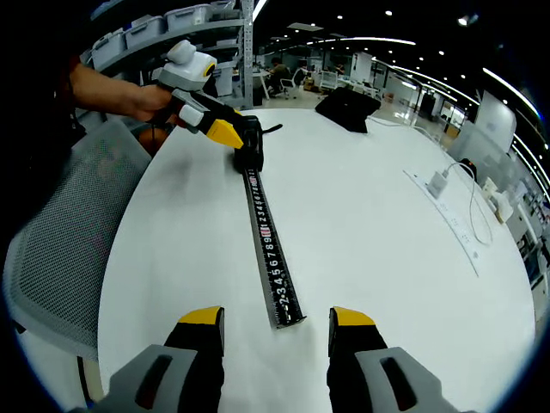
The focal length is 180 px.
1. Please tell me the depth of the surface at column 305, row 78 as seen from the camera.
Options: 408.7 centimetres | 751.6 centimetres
408.7 centimetres
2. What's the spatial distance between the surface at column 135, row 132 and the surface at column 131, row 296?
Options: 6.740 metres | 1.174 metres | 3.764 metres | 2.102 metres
1.174 metres
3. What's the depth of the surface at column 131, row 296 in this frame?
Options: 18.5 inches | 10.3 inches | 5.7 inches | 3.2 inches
5.7 inches
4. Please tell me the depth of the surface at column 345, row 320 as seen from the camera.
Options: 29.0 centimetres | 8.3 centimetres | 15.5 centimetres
8.3 centimetres
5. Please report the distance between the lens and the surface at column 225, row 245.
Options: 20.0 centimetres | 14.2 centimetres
20.0 centimetres
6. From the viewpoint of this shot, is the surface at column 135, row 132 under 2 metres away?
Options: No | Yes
Yes
